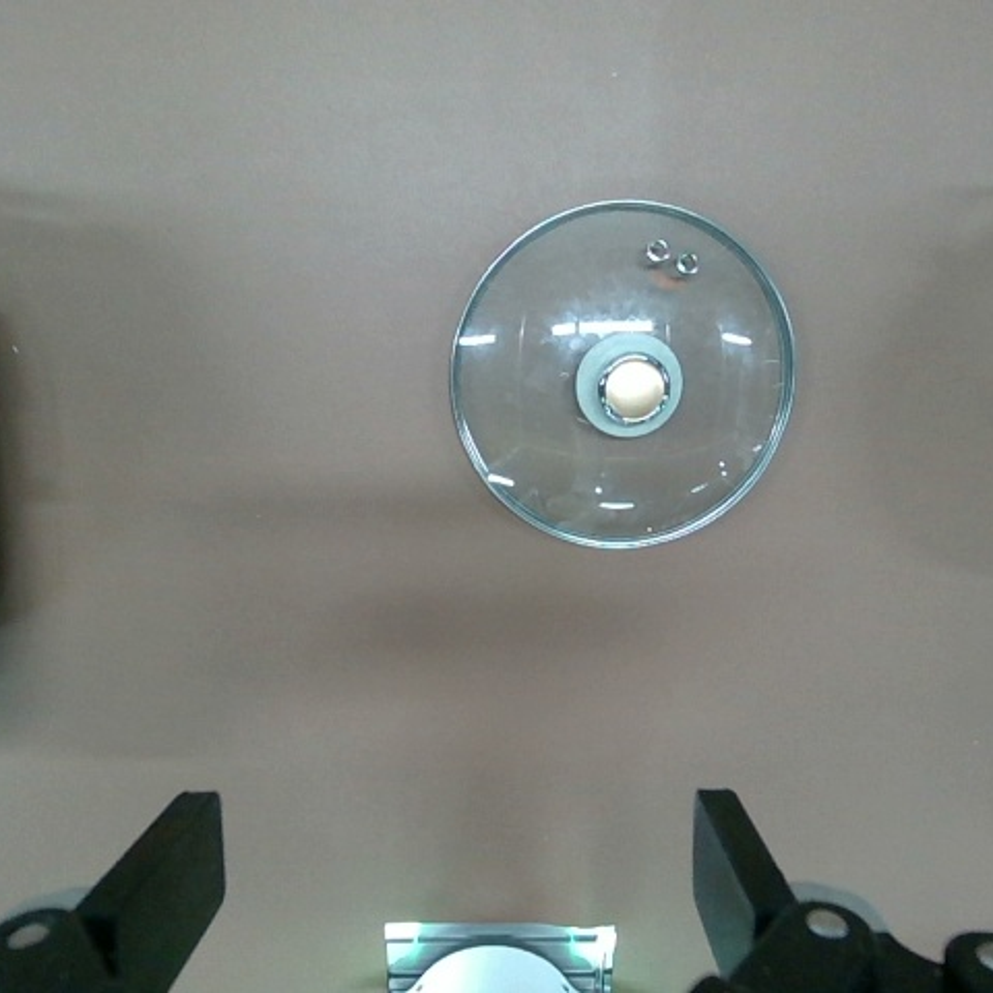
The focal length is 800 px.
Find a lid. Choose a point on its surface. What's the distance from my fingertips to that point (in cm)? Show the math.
Where the fingertips would meet: at (460, 808), depth ≈ 16.4 cm
Lid: at (621, 367), depth ≈ 52.2 cm
Forward = object depth - fingertip depth = 52.2 - 16.4 = 35.8 cm
Right of the fingertips ≈ 8.2 cm
Down from the fingertips ≈ -15.2 cm
Distance = sqrt(forward^2 + right^2 + down^2) = sqrt(35.8^2 + 8.2^2 + (-15.2)^2) = 39.7 cm
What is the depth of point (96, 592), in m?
0.591
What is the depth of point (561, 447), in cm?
56.9
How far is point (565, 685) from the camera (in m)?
0.616
